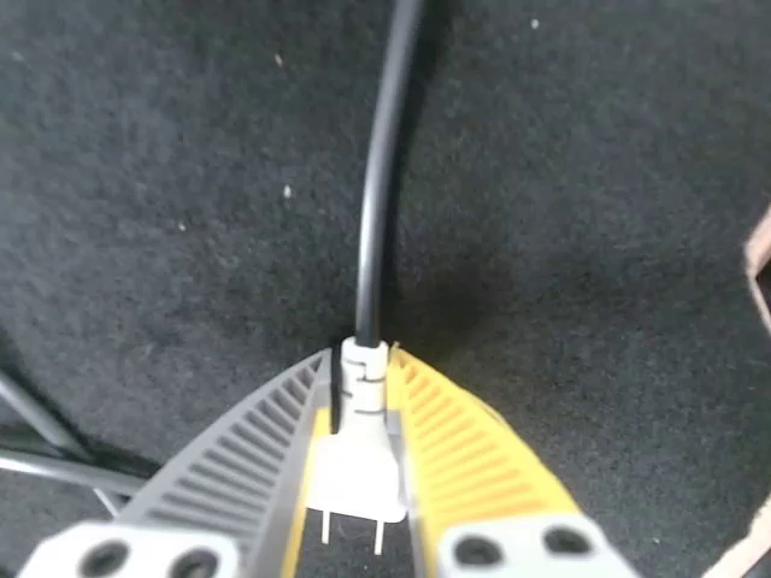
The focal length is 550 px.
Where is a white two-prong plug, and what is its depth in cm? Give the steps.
Pixel: (357, 476)
Edge pixels: (355, 515), (375, 348)
Apparent size = √((375 − 355)² + (515 − 348)²) = 168 px
Actual size ≈ 3.9 cm
Depth = focal length × actual size ÷ apparent size = 550 × 3.9 ÷ 168 = 12.8 cm
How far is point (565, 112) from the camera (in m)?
0.111
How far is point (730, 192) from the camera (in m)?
0.114
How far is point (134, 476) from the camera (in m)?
0.139
